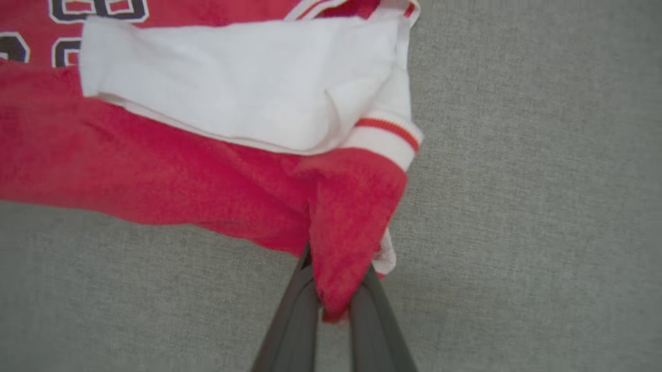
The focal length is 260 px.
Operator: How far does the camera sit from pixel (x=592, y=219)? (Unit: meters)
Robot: 0.134
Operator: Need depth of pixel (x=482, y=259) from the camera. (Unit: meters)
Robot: 0.131
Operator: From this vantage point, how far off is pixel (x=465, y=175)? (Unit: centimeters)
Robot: 13.4
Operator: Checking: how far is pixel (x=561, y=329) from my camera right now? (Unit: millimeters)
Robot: 130
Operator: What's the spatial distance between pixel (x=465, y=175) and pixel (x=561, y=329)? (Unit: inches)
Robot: 3.8
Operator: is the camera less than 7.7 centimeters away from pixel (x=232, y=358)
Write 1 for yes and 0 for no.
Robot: 0
